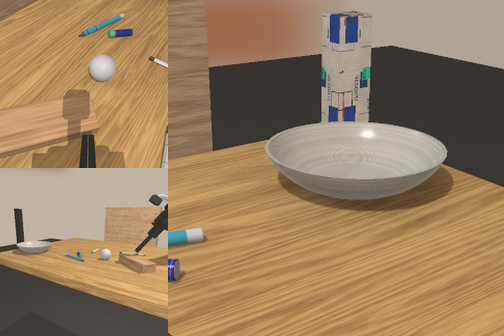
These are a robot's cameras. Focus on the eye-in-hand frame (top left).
In this picture, how far from the camera is the block seen at 35,126, in m?
Answer:
0.184
In this picture, how far from the camera is the pen seen at 102,25, in m?
Answer:
0.317
In this picture, how far from the camera is the ball seen at 102,68, in m?
Answer:
0.223
In this picture, how far from the camera is point 95,62, in m?
Answer:
0.228
In this picture, how far from the camera is point 67,22, in m?
Answer:
0.327
